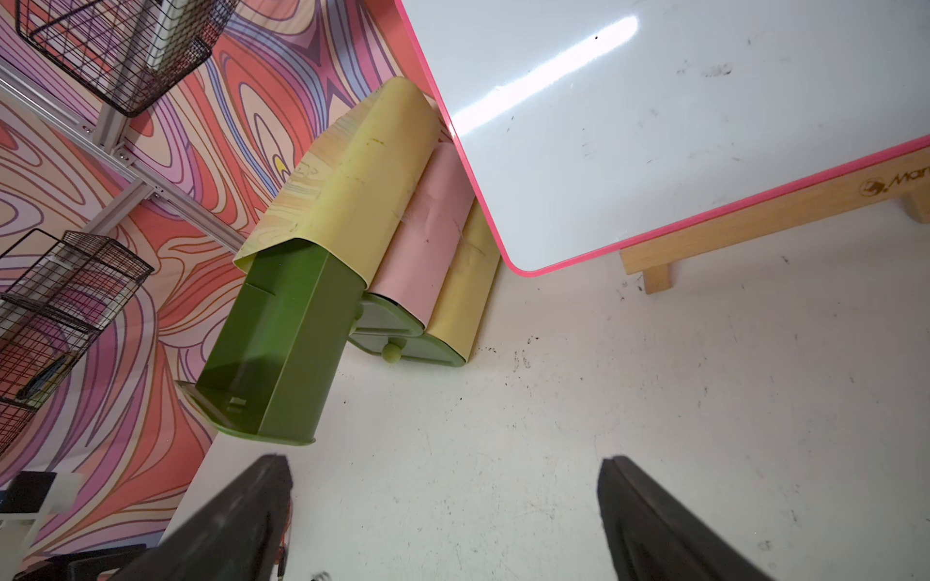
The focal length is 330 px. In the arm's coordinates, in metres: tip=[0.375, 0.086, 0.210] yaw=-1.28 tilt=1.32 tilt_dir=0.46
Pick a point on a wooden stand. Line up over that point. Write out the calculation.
Wooden stand: at (809, 204)
Spot straight below the gripper: (620, 574)
Error right in the picture ~ 0.192 m
Error up in the picture ~ 0.159 m
Picture right, in the arm's axes = (cos(yaw), sin(yaw)) = (cos(-1.28), sin(-1.28)) = (0.287, -0.958)
Picture up, in the arm's axes = (-sin(yaw), cos(yaw)) = (0.958, 0.287)
Move = error right * picture right + error up * picture up = 0.192 * (0.287, -0.958) + 0.159 * (0.958, 0.287) = (0.207, -0.138) m
New position = tip + move = (0.375, 0.086) + (0.207, -0.138) = (0.582, -0.052) m
Length of the move = sqrt(0.207**2 + (-0.138)**2) = 0.249 m
Lined up before moving (within 0.02 m)? 0.249 >= 0.02, so no
